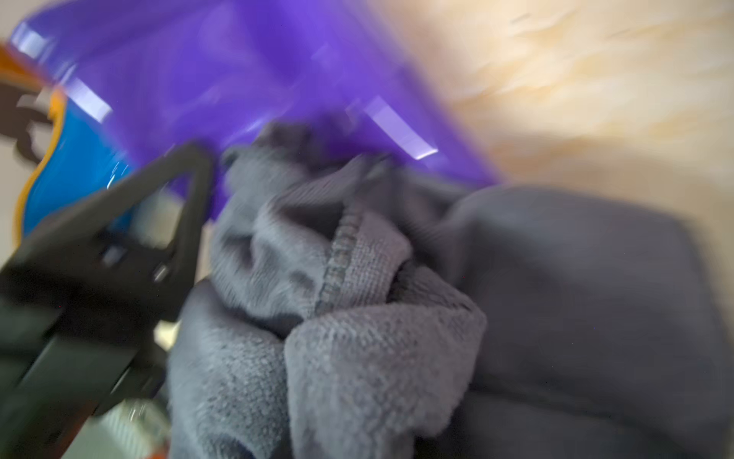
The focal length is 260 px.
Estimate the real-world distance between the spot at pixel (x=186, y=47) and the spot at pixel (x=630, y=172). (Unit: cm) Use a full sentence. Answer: The segment joining the spot at pixel (x=186, y=47) and the spot at pixel (x=630, y=172) has a length of 21.7 cm.
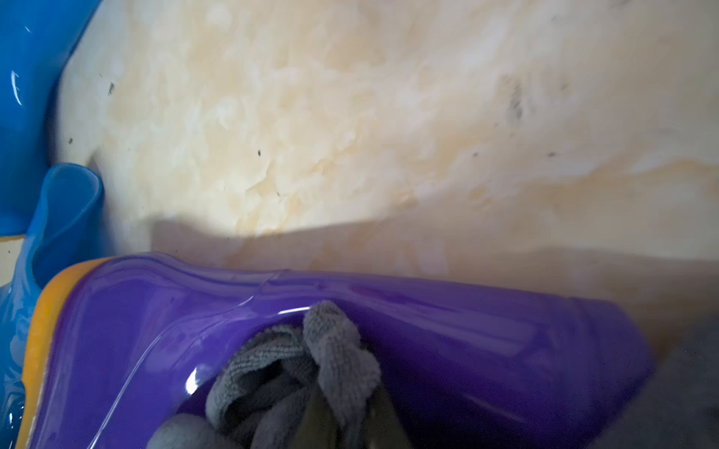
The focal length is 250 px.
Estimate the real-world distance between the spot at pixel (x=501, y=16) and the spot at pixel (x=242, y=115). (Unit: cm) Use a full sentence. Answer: The segment joining the spot at pixel (x=501, y=16) and the spot at pixel (x=242, y=115) has a length of 13.9 cm.
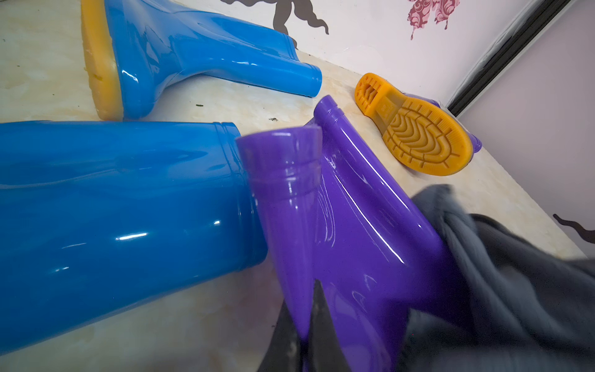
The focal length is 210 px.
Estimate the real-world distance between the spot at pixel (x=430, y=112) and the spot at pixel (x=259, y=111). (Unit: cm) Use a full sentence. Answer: The segment joining the spot at pixel (x=430, y=112) and the spot at pixel (x=259, y=111) has a length of 23.3 cm.
